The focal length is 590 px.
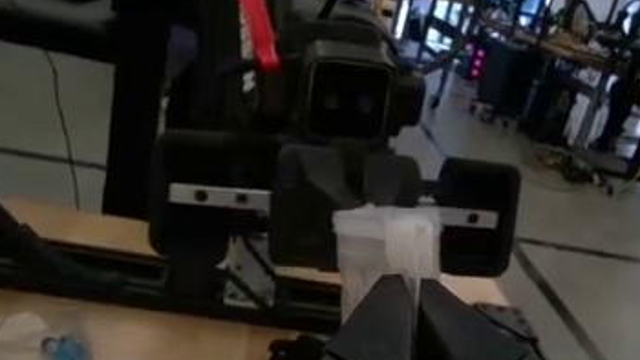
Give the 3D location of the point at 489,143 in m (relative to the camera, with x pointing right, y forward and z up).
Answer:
(1.237, 4.306, 0.264)

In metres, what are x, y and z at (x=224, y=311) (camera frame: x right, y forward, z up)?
(-0.096, 0.596, -0.132)

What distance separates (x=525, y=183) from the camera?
12.179 feet

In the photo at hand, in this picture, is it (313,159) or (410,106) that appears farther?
(410,106)

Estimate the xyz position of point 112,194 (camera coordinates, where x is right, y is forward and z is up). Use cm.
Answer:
(-34.5, 100.5, -2.5)

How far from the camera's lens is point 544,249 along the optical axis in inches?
111.85

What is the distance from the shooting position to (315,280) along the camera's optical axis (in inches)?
26.37

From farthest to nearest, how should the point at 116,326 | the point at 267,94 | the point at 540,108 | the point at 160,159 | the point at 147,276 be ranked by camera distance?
the point at 540,108 > the point at 147,276 > the point at 116,326 > the point at 267,94 > the point at 160,159

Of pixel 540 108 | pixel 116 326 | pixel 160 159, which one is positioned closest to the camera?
pixel 160 159

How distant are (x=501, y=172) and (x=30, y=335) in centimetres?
42.6

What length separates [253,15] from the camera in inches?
16.47

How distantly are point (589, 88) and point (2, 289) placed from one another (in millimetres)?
4369

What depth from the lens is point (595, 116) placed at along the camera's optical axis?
13.776 ft

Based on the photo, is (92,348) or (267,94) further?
(92,348)

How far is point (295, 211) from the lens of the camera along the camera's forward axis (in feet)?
0.928

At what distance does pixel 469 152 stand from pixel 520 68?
3.630 feet

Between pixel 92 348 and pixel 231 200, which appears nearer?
pixel 231 200

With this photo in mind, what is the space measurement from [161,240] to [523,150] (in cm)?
430.1

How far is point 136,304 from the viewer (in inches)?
23.07

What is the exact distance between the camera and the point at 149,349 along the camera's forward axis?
0.534 metres

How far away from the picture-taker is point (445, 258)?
0.322m

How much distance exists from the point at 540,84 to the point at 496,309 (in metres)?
4.145

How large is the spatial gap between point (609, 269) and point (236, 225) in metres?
2.865
